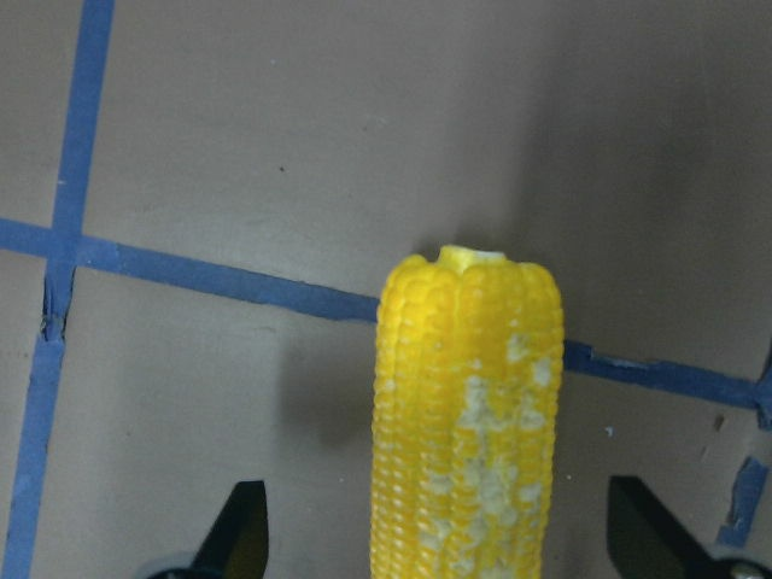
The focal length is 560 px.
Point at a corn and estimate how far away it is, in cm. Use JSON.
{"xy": [471, 322], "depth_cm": 13.9}
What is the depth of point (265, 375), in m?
0.186
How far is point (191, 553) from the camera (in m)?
0.193
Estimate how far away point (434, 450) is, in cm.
14.3
